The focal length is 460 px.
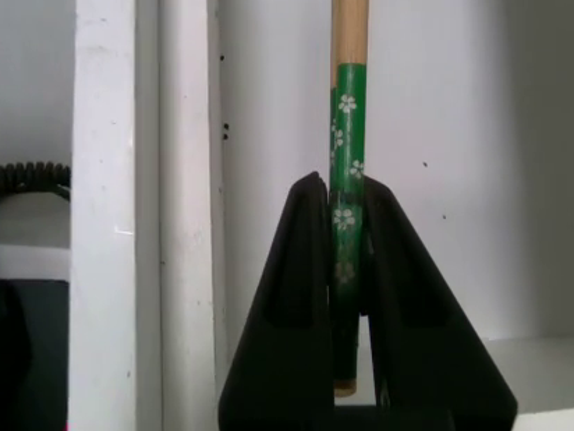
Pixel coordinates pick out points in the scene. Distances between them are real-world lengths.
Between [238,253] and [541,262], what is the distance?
208 mm

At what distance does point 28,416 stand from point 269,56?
0.394 metres

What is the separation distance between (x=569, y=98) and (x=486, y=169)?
0.087 metres

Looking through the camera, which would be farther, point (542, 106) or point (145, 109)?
point (542, 106)

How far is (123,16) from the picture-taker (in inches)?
4.83

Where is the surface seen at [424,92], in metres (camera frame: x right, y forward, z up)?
(0.098, 0.318, 0.088)

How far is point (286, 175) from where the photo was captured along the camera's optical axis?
11.89 inches

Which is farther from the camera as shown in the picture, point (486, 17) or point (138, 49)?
point (486, 17)

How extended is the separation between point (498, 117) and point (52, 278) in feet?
1.298

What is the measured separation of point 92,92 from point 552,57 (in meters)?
0.336

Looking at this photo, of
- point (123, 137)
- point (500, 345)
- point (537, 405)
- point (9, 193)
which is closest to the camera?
point (123, 137)

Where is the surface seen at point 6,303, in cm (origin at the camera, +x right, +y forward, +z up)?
(-26.6, 44.5, -8.3)

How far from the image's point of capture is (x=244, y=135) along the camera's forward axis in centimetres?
30.4

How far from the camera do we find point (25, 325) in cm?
43.3

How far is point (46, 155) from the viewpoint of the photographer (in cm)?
65.1

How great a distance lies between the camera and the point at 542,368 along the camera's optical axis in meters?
0.229

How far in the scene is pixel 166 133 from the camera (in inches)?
5.48

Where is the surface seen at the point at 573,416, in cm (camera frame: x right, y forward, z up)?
(10.8, 16.8, -7.6)

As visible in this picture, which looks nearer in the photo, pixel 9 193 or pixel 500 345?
pixel 500 345

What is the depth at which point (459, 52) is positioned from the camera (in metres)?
0.324

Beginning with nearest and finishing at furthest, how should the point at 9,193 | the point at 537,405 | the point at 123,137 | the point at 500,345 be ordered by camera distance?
the point at 123,137, the point at 537,405, the point at 500,345, the point at 9,193

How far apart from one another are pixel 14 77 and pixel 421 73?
0.599 metres

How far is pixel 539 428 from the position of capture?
166mm
